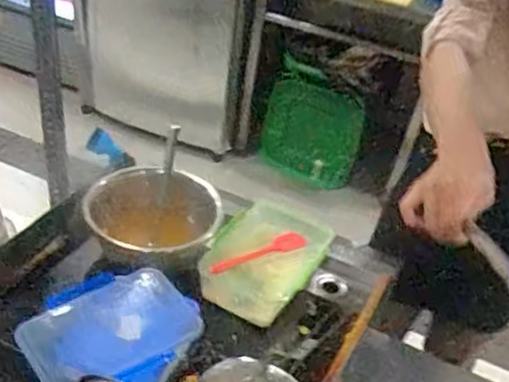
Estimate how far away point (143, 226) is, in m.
1.15
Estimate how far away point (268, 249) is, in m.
1.14
